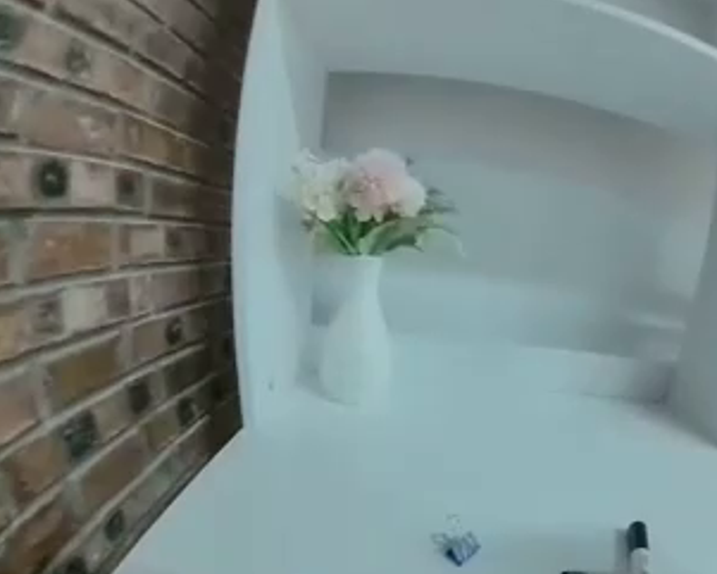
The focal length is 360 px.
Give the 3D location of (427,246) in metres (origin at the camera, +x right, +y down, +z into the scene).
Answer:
(0.125, -0.078, 0.678)

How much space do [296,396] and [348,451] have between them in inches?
6.77

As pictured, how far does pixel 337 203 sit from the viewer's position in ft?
1.39

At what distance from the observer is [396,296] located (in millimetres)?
694

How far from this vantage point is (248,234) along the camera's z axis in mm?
404

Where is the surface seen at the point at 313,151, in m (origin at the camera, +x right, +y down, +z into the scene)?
(-0.073, -0.212, 0.588)

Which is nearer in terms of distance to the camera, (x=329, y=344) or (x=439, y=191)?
(x=329, y=344)

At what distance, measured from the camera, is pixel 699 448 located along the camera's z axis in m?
0.34

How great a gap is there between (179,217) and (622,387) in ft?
2.54

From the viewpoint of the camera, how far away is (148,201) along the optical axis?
0.44 m

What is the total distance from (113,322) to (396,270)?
0.47 m

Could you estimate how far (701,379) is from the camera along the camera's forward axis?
42.8cm

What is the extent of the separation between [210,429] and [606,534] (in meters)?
0.59

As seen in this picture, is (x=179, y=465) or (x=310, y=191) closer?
(x=310, y=191)

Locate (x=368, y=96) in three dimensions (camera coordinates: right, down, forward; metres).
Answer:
(0.007, -0.346, 0.663)

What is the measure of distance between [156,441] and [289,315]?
24.9 centimetres

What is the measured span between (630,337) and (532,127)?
46.7 centimetres

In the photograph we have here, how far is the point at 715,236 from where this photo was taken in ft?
1.52

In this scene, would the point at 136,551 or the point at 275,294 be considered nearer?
the point at 136,551

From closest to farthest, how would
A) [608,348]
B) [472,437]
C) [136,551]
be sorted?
1. [136,551]
2. [472,437]
3. [608,348]

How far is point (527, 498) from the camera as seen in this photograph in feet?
0.87

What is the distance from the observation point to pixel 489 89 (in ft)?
2.09

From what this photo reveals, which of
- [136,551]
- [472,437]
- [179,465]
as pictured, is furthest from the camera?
[179,465]
